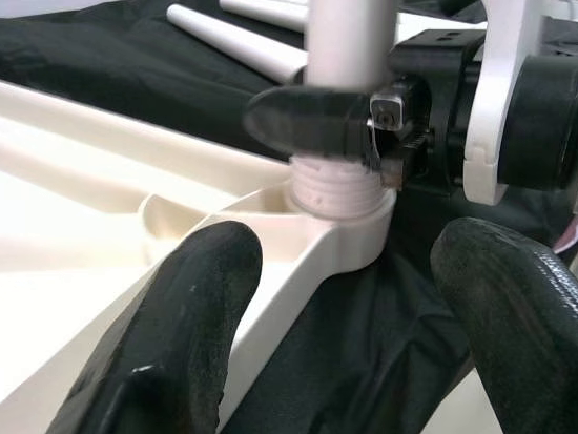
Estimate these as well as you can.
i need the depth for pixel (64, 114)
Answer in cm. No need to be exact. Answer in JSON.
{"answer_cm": 29}

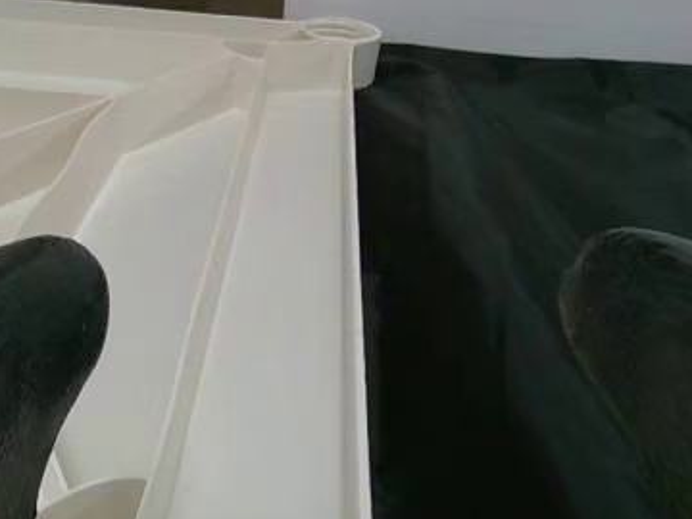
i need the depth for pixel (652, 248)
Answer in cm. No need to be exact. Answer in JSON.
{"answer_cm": 9}

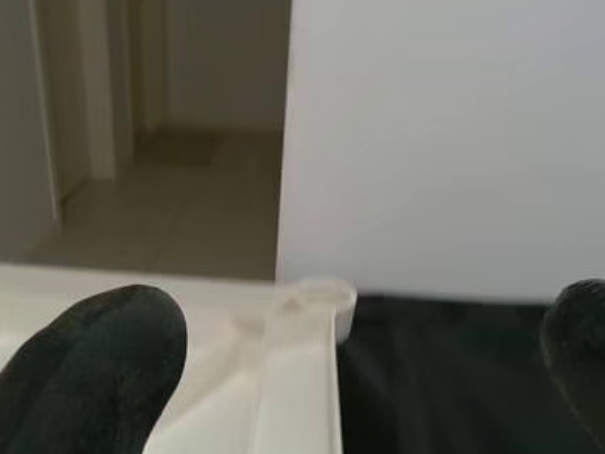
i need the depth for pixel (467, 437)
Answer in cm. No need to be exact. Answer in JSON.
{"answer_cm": 40}

